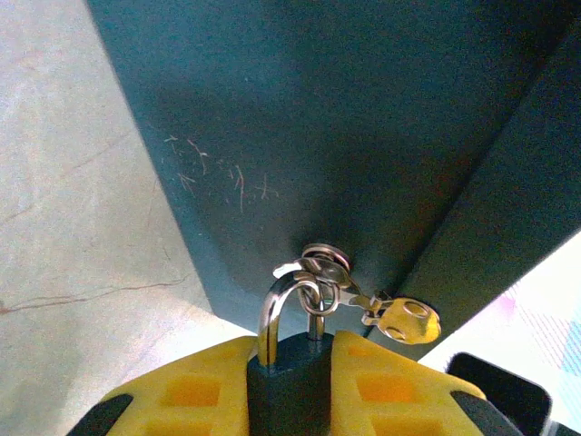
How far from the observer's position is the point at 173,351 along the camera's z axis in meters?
0.125

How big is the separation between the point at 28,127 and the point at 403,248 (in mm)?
62

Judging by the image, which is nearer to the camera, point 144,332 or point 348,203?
point 348,203

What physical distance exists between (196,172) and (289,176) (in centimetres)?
2.1

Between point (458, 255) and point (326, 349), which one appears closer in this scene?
point (458, 255)

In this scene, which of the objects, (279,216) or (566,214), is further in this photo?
(279,216)

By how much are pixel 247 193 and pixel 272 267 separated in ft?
0.090

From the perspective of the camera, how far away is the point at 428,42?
38mm

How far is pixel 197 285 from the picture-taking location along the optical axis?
12.5 cm

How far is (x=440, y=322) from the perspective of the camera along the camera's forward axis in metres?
0.073

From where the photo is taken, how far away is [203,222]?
3.48 inches

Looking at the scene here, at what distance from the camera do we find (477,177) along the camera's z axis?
0.047 meters

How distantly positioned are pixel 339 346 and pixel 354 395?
0.018m

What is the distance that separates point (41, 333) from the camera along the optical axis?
0.212ft

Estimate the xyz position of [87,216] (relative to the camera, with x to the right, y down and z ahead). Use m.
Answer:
(-0.037, 0.000, 0.066)

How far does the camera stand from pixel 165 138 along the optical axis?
0.067m

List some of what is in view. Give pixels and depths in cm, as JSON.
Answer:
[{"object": "padlock", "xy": [290, 392], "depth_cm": 6.9}]

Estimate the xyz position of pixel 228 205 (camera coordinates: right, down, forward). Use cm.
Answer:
(-1.2, -0.3, 7.7)
